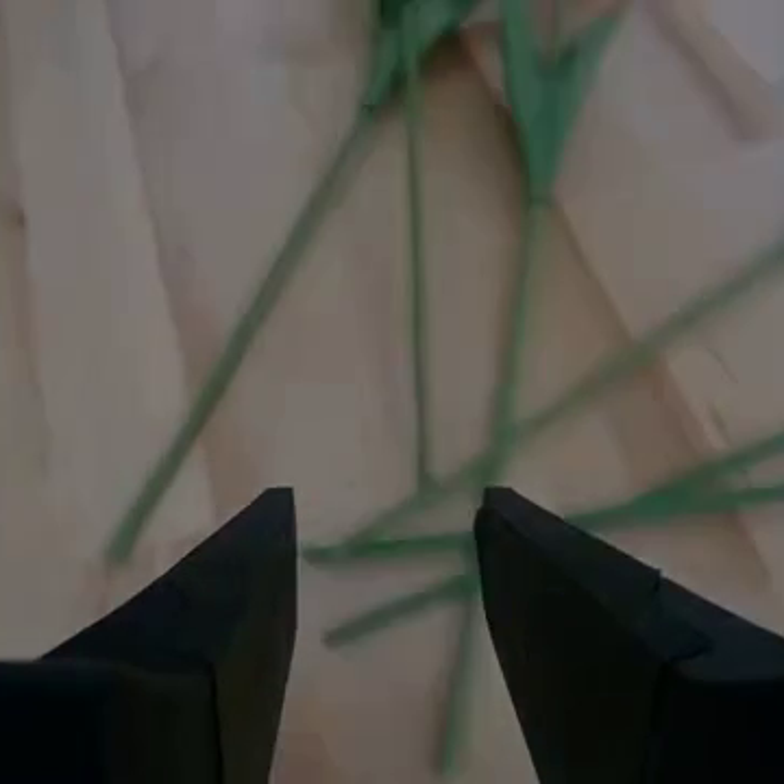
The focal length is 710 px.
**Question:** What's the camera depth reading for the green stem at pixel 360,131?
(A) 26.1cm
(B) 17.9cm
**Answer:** A

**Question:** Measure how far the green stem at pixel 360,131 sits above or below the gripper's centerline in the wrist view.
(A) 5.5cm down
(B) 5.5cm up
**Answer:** B

